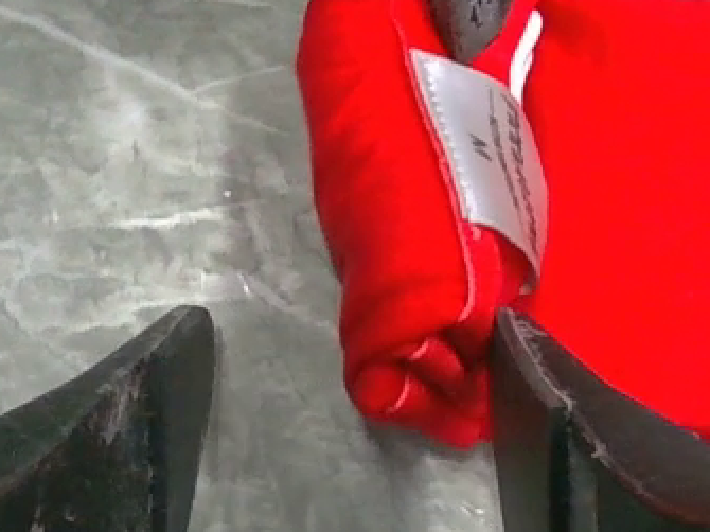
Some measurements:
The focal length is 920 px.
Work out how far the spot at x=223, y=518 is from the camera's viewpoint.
15.5 centimetres.

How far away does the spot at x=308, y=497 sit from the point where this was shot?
15.9 centimetres.

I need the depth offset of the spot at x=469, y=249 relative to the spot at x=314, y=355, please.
-3.3 centimetres.

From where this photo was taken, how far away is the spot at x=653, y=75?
17.5 centimetres.

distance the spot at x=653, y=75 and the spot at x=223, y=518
11.4 centimetres.

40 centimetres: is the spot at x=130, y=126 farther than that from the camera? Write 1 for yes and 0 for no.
0

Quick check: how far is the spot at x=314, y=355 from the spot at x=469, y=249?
4.4 centimetres.

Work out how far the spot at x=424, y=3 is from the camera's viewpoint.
15.4 centimetres.

